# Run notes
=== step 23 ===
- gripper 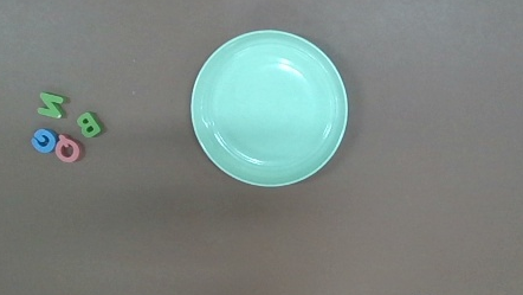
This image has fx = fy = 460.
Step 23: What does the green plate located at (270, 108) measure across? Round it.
about 8 inches
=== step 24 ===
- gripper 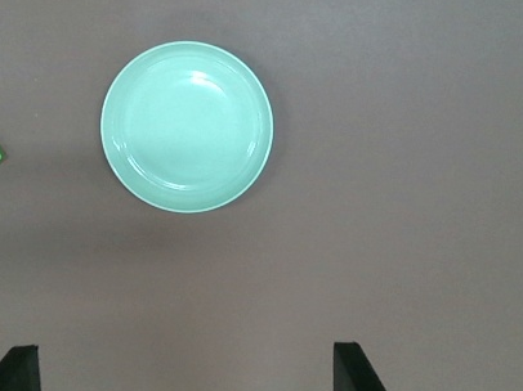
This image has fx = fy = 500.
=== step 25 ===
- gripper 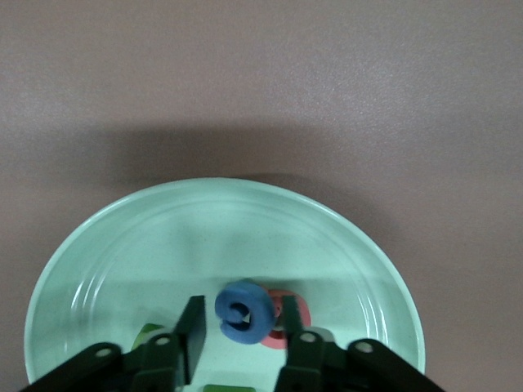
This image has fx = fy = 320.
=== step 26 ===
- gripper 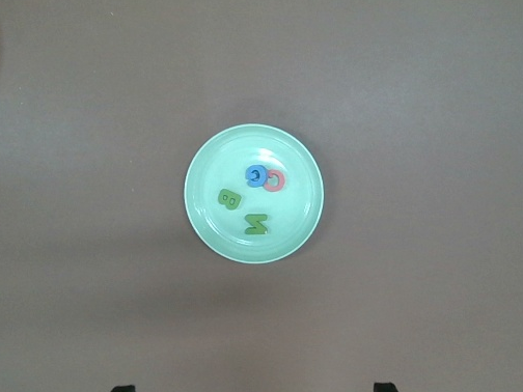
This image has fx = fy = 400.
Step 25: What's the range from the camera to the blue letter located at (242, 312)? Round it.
about 6 inches
